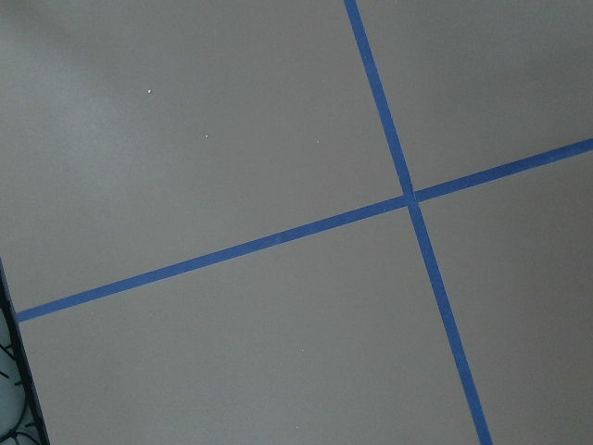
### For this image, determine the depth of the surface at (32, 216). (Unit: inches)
Estimated at 16.9 in.

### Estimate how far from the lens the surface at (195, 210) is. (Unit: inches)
Maybe 16.0 in.

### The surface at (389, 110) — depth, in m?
Close to 0.383 m.

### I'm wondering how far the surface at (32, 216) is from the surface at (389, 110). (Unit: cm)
Around 36.1 cm.

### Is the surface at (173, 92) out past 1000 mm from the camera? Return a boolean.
False

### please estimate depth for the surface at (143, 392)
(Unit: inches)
Estimated at 16.4 in.

